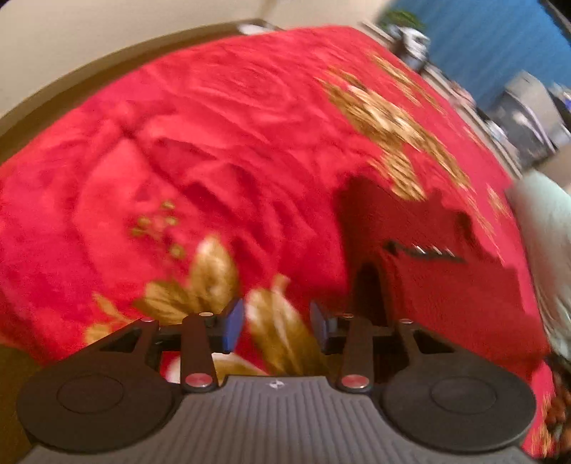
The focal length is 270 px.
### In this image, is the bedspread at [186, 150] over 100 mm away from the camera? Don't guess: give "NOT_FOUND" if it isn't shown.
yep

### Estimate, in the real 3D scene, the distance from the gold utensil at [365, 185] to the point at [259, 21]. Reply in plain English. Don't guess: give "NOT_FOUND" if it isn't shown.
NOT_FOUND

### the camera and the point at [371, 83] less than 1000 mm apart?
yep

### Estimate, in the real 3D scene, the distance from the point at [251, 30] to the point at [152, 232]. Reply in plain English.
It's about 2012 mm.

